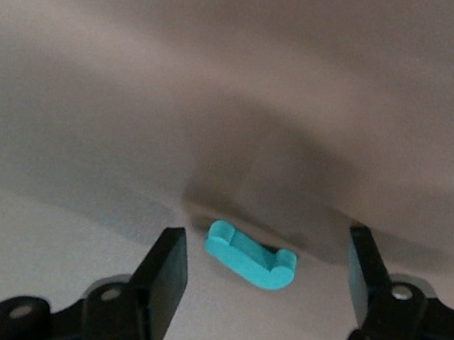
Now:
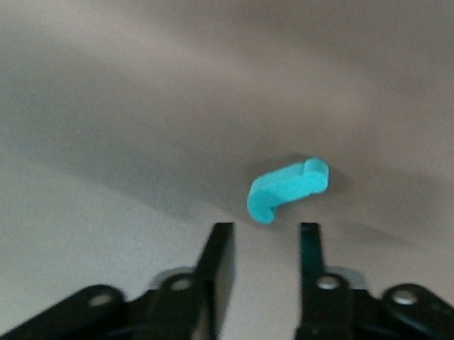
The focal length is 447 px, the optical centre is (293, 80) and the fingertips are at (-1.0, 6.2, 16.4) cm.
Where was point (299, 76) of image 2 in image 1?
[280, 77]
